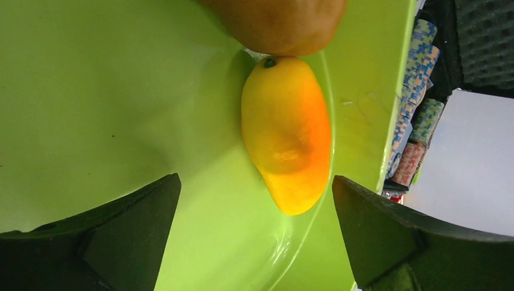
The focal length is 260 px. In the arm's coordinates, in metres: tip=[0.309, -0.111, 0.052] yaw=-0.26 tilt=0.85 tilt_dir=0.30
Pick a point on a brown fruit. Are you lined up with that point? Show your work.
Brown fruit: pixel (280, 27)
Where the gripper would land if it went straight down: (212, 156)
Error right in the picture ≈ 0.012 m
Error up in the picture ≈ 0.081 m
Picture right, in the arm's axes = (cos(yaw), sin(yaw)) = (cos(-0.26), sin(-0.26)) = (0.966, -0.257)
Picture up, in the arm's axes = (-sin(yaw), cos(yaw)) = (0.257, 0.966)
Move = error right · picture right + error up · picture up = 0.012 · (0.966, -0.257) + 0.081 · (0.257, 0.966) = (0.032, 0.075) m
Target = tip + move = (0.309, -0.111) + (0.032, 0.075) = (0.341, -0.036) m
Length of the move = √(0.032² + 0.075²) = 0.082 m
Lined up (within 0.02 m)? 0.082 ≥ 0.02, so no
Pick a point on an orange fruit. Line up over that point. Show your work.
Orange fruit: pixel (284, 114)
Where the gripper would land if it went straight down: (212, 156)
Error right in the picture ≈ 0.024 m
Error up in the picture ≈ 0.034 m
Picture right, in the arm's axes = (cos(yaw), sin(yaw)) = (cos(-0.26), sin(-0.26)) = (0.966, -0.257)
Picture up, in the arm's axes = (-sin(yaw), cos(yaw)) = (0.257, 0.966)
Move = error right · picture right + error up · picture up = 0.024 · (0.966, -0.257) + 0.034 · (0.257, 0.966) = (0.032, 0.027) m
Target = tip + move = (0.309, -0.111) + (0.032, 0.027) = (0.341, -0.084) m
Length of the move = √(0.032² + 0.027²) = 0.042 m
Lined up before the move (within 0.02 m)? 0.042 ≥ 0.02, so no
